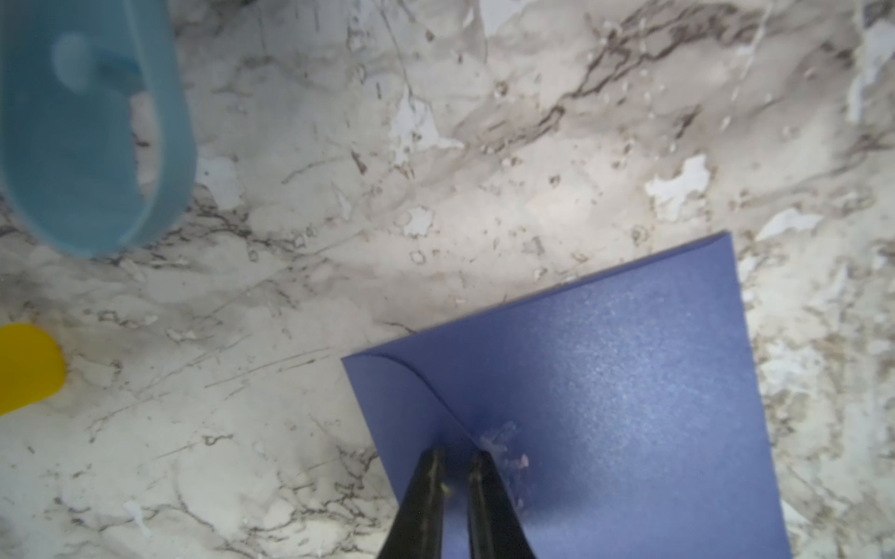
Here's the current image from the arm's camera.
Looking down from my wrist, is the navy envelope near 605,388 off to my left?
No.
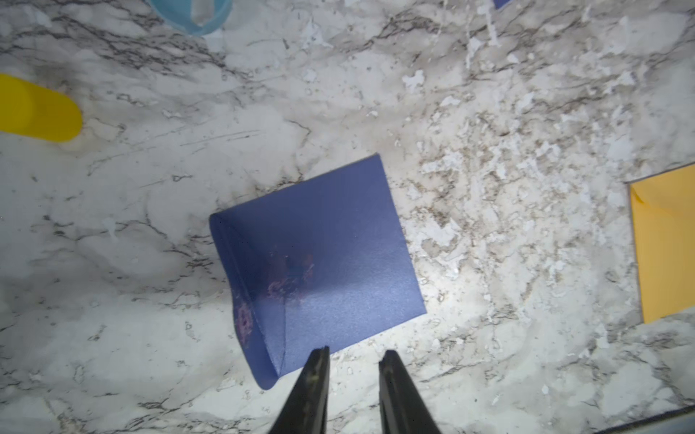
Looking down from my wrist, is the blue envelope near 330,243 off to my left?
Yes.
